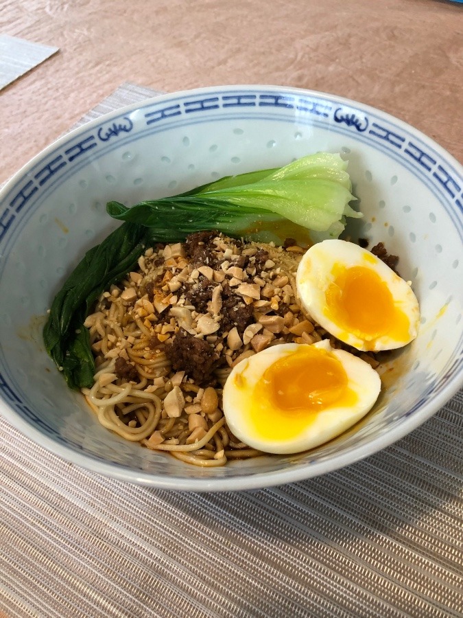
* **distant one of the runny egg yolk located at <298, 393>, the green leafy vegetable located at <177, 216>:** the green leafy vegetable
* **distant one of the soft boiled egg half located at <297, 396>, point <184, 242>:** point <184, 242>
* **distant one of point <385, 248>, the white egg white located at <316, 422>:** point <385, 248>
* **distant one of point <262, 300>, point <301, 432>:** point <262, 300>
